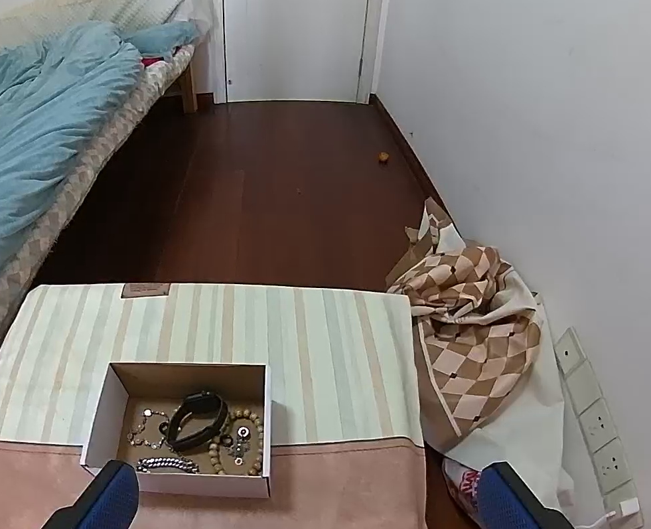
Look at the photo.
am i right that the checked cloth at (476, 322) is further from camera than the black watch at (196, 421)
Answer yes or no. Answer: yes
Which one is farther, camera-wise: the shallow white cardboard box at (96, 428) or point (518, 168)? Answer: point (518, 168)
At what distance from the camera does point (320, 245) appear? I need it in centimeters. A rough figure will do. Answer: ~138 centimeters
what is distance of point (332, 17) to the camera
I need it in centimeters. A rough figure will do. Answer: ~207 centimeters
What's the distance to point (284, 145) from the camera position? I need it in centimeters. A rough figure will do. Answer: ~194 centimeters
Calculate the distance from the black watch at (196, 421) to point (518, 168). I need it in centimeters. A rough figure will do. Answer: ~98 centimeters
